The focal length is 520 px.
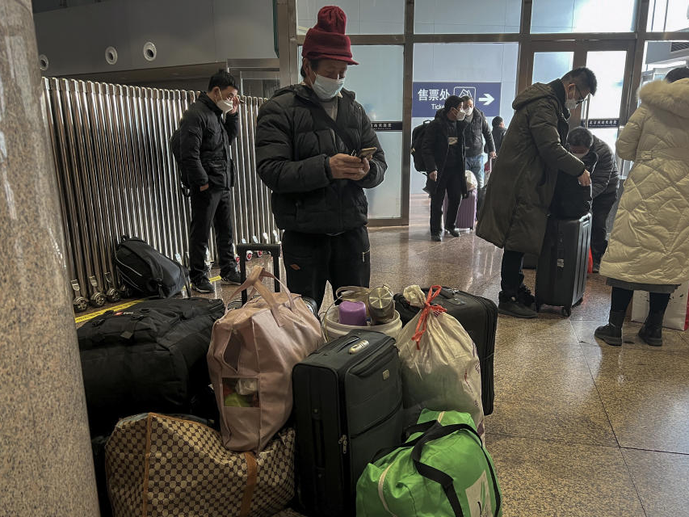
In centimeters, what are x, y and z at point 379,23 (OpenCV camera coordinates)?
(52, -350, 779)

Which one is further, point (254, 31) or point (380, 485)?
point (254, 31)

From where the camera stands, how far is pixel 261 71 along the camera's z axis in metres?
8.16

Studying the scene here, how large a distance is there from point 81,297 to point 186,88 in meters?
6.51

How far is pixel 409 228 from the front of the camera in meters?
8.24

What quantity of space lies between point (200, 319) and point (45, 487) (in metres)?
1.08

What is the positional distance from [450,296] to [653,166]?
175cm

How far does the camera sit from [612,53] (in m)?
7.37

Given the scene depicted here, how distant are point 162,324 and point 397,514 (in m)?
1.04

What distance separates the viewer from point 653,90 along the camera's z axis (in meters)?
3.15

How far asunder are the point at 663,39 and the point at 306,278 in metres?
7.32

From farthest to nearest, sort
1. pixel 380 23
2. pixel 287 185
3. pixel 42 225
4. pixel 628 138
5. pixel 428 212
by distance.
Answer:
pixel 428 212 → pixel 380 23 → pixel 628 138 → pixel 287 185 → pixel 42 225

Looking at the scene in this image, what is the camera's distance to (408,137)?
26.7 feet

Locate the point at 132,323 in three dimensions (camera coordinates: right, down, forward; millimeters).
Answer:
(-748, 230, 1873)

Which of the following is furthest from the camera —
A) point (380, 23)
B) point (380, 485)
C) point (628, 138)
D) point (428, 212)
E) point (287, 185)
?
point (428, 212)

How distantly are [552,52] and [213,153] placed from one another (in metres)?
5.36

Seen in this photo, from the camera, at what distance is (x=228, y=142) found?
16.6 feet

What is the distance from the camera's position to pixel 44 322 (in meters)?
1.02

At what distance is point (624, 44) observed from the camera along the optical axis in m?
7.30

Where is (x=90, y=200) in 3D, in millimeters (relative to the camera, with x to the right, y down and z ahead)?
(-2150, -488, 4483)

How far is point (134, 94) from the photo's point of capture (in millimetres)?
4876

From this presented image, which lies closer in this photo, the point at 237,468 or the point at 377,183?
the point at 237,468
